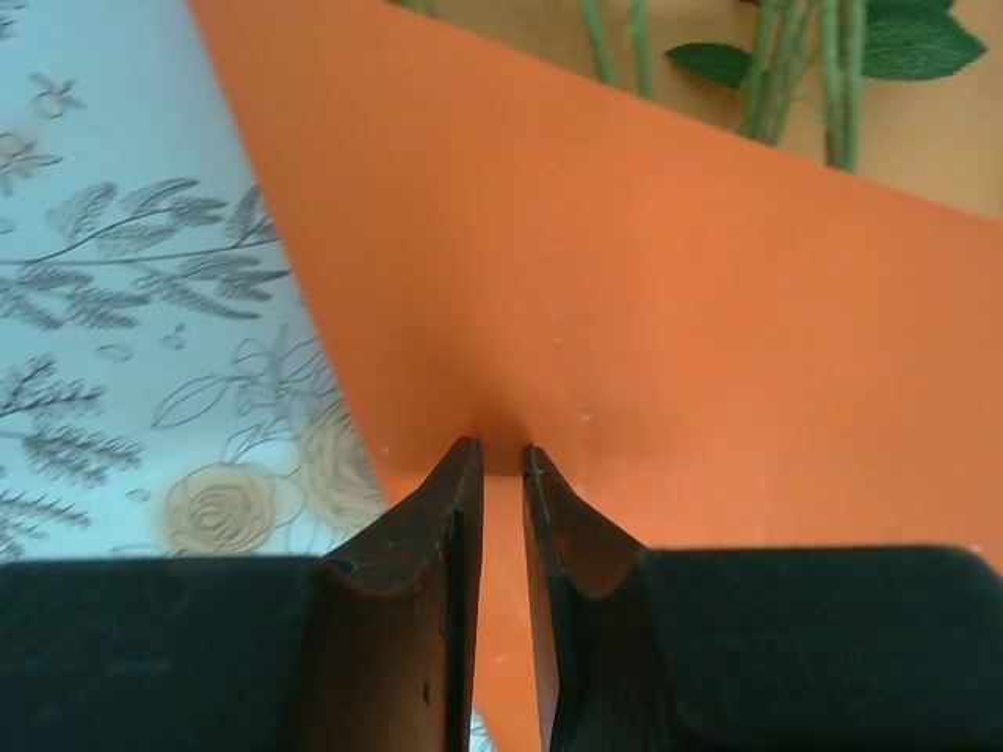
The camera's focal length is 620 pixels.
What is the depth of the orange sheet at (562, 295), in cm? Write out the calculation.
Real size: about 15.4 cm
Edge pixels: (343, 382), (859, 179)
Apparent size = sqrt((859 - 343)^2 + (382 - 179)^2) = 554 px
Distance from the camera = focal length * real size / apparent size = 620 * 15.4 / 554 = 17.2 cm
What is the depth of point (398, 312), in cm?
16.1
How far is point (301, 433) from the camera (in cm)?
16.3
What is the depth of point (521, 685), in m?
0.18
